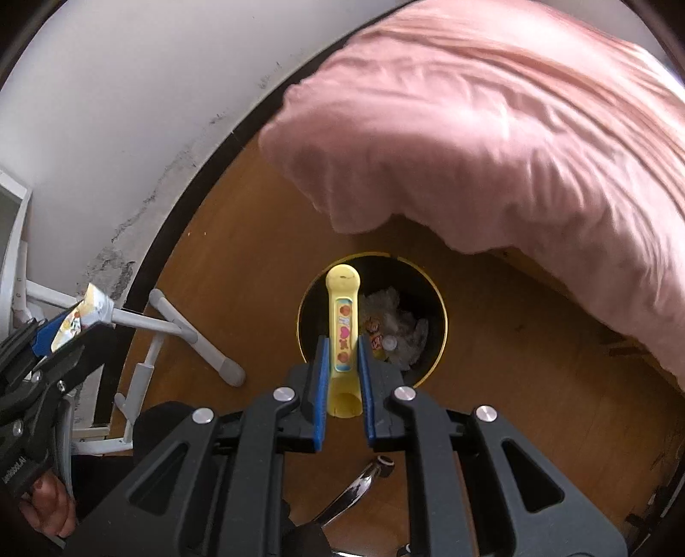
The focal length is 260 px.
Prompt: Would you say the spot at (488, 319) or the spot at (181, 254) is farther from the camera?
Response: The spot at (181, 254) sits farther back.

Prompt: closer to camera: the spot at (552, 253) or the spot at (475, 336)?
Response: The spot at (552, 253) is nearer.

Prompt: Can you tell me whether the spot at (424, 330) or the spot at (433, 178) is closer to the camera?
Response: The spot at (433, 178) is the nearer one.

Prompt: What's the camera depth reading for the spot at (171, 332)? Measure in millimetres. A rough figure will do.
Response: About 649 mm.

